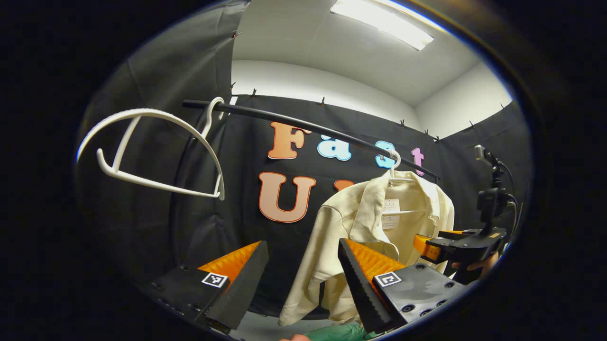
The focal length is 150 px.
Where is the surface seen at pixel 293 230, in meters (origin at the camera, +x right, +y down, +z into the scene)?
(-0.060, 0.426, 0.920)

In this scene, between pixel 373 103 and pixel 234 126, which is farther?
pixel 373 103

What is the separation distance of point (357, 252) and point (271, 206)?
0.872m

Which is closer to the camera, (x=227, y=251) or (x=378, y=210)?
(x=378, y=210)

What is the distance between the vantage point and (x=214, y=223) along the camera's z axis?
79.6 centimetres

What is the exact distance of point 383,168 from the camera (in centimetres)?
104.6

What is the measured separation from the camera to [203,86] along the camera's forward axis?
506 mm

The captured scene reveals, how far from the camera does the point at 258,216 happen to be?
920mm

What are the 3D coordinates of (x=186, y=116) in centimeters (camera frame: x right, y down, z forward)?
(-52.6, -28.7, 49.0)

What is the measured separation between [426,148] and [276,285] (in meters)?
1.928

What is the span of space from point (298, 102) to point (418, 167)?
42.62 inches

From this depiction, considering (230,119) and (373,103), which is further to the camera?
(373,103)

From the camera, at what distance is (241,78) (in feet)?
4.678

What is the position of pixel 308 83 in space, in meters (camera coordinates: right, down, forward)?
(0.068, -1.295, 1.620)

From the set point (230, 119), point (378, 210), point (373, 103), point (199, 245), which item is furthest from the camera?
point (373, 103)

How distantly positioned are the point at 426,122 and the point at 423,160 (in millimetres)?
1385

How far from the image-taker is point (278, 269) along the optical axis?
2.825ft

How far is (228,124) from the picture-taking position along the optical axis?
99.2 cm

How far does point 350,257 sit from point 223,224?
98.5 centimetres

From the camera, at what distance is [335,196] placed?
16.29 inches

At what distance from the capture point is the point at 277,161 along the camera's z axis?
0.987 m

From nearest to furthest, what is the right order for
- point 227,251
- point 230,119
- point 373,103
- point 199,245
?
1. point 199,245
2. point 227,251
3. point 230,119
4. point 373,103

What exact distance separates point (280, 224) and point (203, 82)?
103.1 cm
